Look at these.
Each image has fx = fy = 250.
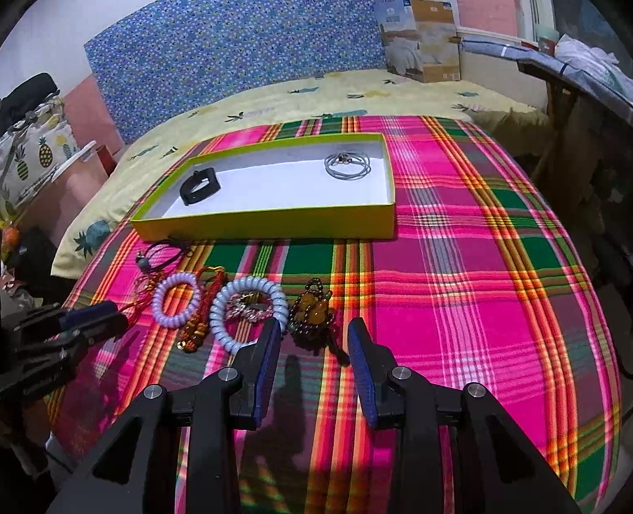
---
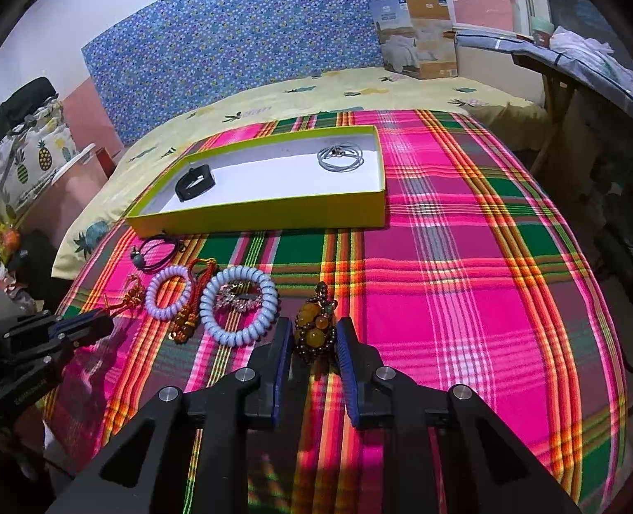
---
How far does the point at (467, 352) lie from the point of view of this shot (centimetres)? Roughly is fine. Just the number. 12
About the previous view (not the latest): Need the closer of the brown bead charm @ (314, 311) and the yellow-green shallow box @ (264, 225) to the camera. brown bead charm
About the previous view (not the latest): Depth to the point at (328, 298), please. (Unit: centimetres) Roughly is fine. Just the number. 17
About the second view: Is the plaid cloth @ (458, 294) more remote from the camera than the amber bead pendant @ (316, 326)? yes
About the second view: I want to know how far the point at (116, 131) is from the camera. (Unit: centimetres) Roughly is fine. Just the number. 105
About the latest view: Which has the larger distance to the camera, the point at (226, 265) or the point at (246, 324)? point at (226, 265)
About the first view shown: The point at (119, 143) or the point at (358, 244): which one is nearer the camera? point at (358, 244)
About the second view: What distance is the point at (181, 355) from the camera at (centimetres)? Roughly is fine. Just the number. 14
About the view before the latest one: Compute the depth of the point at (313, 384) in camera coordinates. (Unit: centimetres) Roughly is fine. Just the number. 13
